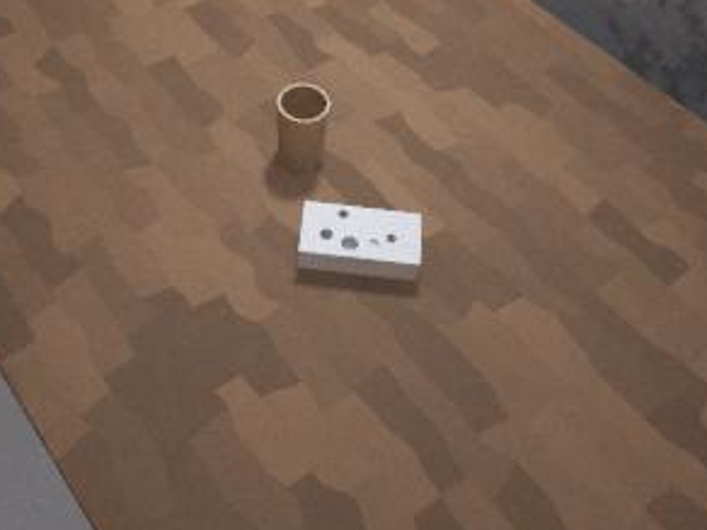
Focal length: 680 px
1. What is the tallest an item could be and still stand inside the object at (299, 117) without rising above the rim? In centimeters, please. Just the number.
7.7
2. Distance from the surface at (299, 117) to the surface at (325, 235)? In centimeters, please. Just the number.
14.6
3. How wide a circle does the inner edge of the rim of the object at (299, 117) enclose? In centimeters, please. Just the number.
4.7
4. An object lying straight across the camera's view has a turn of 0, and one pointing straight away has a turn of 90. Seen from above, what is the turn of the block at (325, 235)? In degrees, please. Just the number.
4
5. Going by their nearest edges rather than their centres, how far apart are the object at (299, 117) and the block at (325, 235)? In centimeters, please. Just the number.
6.2
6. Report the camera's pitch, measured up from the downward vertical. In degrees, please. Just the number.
30
